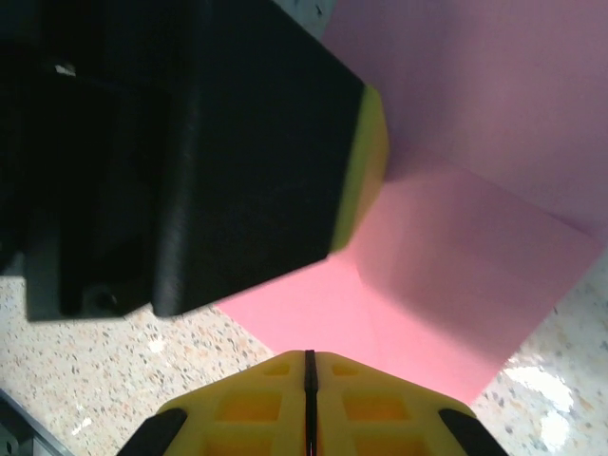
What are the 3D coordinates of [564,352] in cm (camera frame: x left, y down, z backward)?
(-7.2, 3.4, -10.2)

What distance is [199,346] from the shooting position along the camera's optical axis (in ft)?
0.545

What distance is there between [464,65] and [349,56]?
3.3 cm

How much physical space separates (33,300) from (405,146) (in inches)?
3.77

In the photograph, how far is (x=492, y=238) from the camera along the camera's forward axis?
0.341ft

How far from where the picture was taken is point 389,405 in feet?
0.226

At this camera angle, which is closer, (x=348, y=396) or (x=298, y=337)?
(x=348, y=396)

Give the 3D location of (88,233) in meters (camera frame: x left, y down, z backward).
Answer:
(0.035, 0.000, -0.060)

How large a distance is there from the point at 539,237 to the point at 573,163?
0.066 ft

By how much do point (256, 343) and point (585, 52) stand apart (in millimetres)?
138

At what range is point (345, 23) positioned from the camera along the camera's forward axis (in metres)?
0.109

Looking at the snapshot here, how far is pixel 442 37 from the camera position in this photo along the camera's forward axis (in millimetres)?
99

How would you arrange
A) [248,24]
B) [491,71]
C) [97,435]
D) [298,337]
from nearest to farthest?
[248,24] → [491,71] → [298,337] → [97,435]

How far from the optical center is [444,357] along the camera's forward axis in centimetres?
11.8

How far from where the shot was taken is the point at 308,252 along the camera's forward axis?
0.248 feet

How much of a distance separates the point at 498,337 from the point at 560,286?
22mm

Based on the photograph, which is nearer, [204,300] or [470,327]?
[204,300]

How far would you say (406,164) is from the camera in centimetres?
11.0

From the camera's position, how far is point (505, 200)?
3.95 inches

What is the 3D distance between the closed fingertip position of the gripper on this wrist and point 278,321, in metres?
0.052

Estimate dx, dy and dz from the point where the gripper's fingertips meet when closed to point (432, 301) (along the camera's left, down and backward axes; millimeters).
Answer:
(-38, -13, -22)

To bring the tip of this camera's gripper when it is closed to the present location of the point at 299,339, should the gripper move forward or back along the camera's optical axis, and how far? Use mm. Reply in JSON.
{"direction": "forward", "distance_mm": 48}

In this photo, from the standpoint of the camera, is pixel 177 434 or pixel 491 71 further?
pixel 491 71

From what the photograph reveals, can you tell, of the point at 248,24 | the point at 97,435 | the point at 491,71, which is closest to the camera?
the point at 248,24

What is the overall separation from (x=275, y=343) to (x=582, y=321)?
101 mm

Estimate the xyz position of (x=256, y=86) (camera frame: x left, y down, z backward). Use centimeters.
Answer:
(0.8, -2.3, -5.9)

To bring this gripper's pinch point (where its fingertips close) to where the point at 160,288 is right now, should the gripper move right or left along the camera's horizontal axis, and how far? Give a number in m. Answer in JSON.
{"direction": "left", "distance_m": 0.026}
